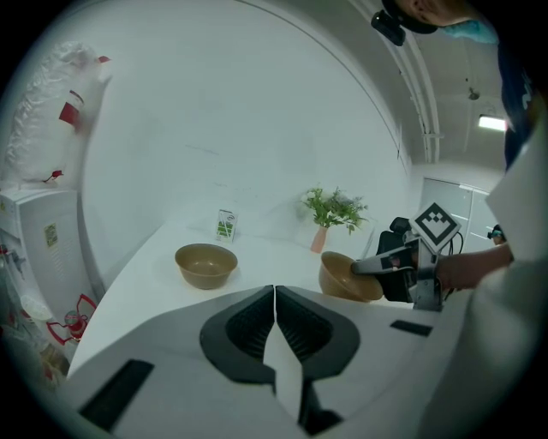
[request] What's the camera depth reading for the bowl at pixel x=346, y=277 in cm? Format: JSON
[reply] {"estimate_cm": 21.5}
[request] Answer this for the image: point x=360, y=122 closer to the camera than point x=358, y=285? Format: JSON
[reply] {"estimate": false}
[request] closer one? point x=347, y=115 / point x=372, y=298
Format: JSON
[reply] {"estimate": "point x=372, y=298"}
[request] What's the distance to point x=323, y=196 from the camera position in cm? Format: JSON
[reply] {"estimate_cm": 57.7}
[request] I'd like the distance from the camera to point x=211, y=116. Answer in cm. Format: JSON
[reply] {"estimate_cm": 38.2}
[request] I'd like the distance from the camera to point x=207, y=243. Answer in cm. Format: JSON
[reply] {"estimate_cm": 38.9}
